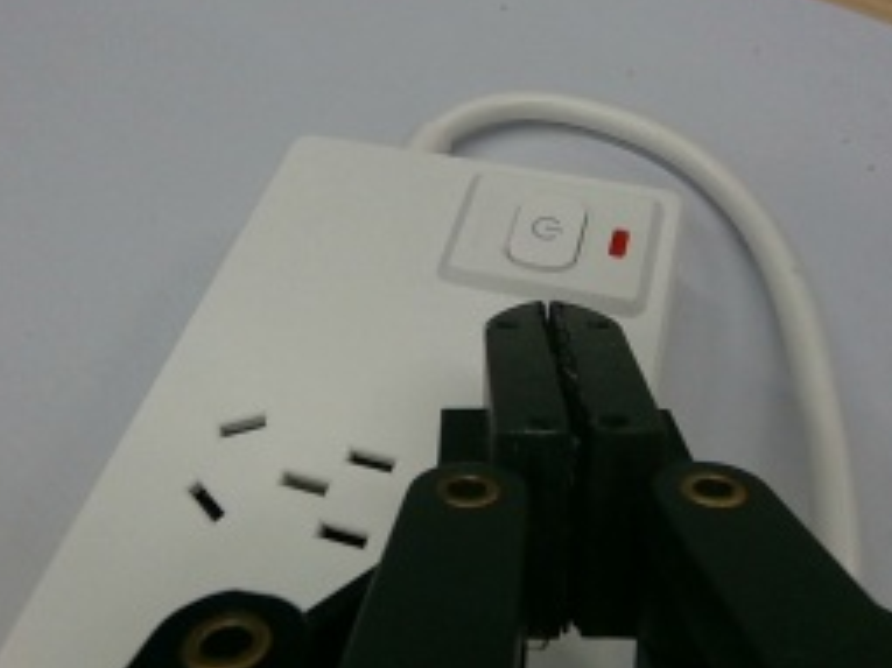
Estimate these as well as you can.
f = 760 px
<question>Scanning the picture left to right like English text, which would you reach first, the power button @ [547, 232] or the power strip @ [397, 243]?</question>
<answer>the power strip</answer>
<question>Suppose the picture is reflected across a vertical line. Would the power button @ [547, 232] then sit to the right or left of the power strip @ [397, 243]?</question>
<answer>left</answer>
